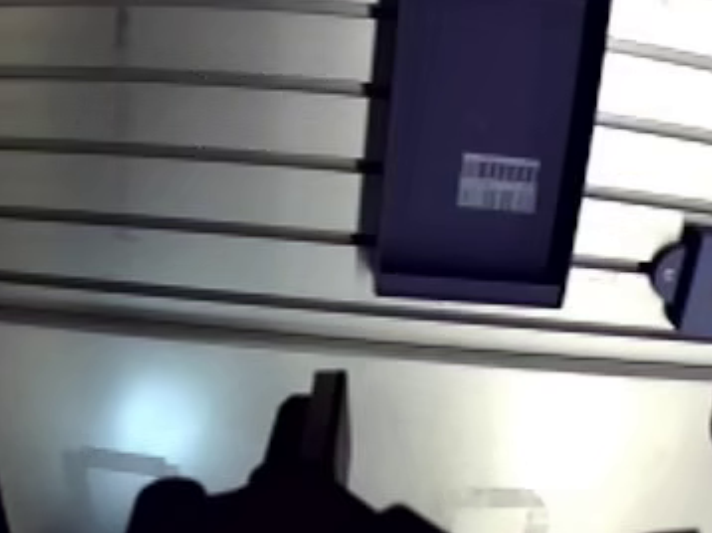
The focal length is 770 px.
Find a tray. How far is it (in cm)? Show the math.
Pixel: (448, 58)
Edges: (368, 125), (587, 150)
Span in the image = √((587 − 368)² + (150 − 125)²) = 220 px
Real span ≈ 14.0 cm
Distance from the camera = focal length × real span ÷ span in the image = 770 × 14.0 ÷ 220 = 49.0 cm
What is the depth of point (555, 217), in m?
0.494
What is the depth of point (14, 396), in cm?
53.0
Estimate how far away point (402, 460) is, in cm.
56.7
